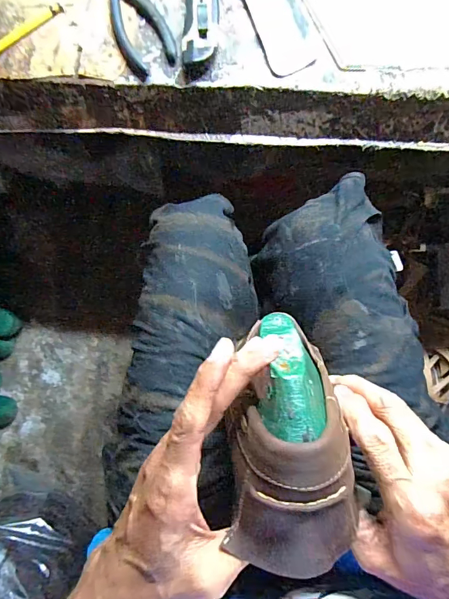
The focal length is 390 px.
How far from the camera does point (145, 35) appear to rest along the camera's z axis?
42.6 cm

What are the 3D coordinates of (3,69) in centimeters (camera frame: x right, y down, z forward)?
(-24.2, -25.2, 42.7)

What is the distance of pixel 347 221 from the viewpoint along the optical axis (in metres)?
0.422

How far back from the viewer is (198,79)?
41.9 cm

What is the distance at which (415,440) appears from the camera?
26.6 centimetres

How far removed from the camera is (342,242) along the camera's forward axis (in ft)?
1.355

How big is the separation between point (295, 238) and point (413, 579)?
30.8cm

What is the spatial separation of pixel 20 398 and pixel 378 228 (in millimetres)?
896

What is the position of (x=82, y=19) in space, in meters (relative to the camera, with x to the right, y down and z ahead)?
(-0.156, -0.307, 0.430)

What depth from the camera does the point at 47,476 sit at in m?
0.914

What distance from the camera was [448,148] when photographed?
454mm

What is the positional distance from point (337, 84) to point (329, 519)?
0.402 meters

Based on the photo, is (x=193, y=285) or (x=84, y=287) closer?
(x=193, y=285)

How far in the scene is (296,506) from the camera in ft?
0.717

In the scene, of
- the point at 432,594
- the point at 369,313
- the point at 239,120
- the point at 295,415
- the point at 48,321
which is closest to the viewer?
the point at 295,415

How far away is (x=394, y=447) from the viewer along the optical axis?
25.7cm

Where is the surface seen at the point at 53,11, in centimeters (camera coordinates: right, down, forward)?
(-18.7, -31.5, 42.8)

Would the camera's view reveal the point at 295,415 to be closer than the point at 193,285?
Yes

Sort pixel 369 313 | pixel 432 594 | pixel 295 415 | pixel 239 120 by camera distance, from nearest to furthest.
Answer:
pixel 295 415 → pixel 432 594 → pixel 369 313 → pixel 239 120

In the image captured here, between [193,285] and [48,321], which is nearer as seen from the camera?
[193,285]

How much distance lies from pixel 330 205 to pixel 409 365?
0.186 metres

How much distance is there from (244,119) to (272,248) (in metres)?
0.153

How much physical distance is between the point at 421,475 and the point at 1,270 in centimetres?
87.6
